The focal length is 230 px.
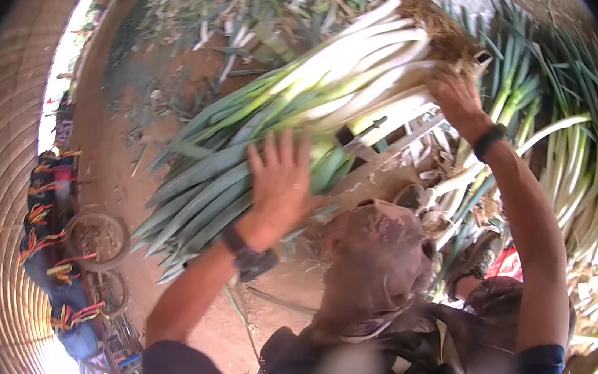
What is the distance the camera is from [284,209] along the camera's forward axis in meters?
0.32

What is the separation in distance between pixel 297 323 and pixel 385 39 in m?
1.01

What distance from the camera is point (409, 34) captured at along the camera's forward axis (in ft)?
1.24

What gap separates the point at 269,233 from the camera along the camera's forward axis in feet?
0.98

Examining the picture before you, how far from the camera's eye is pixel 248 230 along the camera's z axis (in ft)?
0.97

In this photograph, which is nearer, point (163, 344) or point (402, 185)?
point (163, 344)

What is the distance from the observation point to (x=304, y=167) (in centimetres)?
34.7

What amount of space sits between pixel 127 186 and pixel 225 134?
1714mm

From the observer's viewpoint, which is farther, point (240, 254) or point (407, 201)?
point (407, 201)

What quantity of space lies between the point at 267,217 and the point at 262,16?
0.98m

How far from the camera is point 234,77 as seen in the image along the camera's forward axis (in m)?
0.94

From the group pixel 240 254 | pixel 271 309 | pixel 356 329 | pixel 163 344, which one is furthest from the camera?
pixel 271 309

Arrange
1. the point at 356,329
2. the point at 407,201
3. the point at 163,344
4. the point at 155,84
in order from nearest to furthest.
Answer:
the point at 356,329 < the point at 163,344 < the point at 407,201 < the point at 155,84

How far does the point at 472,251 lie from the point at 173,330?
79.3 centimetres

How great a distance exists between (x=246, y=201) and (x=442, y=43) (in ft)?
1.71

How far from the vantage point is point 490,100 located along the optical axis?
46.9 centimetres

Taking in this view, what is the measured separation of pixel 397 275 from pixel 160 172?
4.560ft

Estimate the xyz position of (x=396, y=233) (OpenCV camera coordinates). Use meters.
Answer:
(0.107, 0.050, 0.227)

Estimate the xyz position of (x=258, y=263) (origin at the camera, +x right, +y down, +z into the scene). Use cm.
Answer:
(-6.1, 11.3, 32.0)

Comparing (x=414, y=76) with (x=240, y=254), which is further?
(x=414, y=76)

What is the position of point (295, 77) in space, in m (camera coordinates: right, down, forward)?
(-0.008, -0.229, 0.432)

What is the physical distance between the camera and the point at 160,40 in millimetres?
1257

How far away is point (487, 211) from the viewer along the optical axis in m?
0.51
